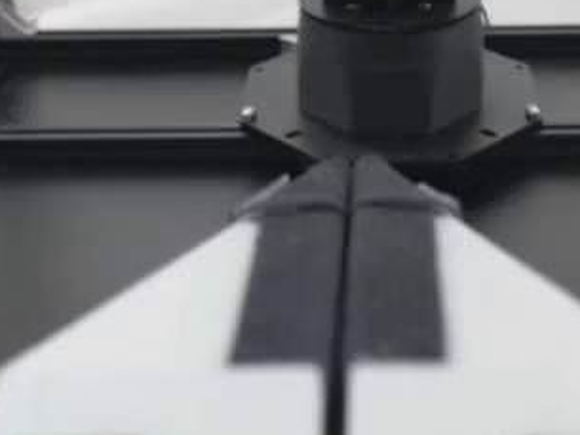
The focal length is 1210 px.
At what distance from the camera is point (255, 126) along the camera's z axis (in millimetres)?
826

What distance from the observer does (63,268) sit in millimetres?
735

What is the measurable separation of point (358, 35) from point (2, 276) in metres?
0.265

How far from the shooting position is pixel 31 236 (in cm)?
77.2

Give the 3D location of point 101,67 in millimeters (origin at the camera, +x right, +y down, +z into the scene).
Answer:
(-155, -124, 1004)

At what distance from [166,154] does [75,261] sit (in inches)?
5.50

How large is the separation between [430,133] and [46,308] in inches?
10.91

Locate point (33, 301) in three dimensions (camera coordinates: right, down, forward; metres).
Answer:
(-0.148, 0.048, 0.705)

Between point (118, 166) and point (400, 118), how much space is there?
0.203m

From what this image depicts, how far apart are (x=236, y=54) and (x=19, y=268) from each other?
34.0 cm

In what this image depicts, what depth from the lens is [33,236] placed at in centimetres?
77.2

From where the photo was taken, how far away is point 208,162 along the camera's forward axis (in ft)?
2.788

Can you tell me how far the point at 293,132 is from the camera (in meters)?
0.816

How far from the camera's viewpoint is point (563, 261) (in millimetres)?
715

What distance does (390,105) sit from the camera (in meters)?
0.790

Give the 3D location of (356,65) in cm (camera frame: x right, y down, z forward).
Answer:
(4.3, -9.8, 77.8)

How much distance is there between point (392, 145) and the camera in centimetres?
79.2
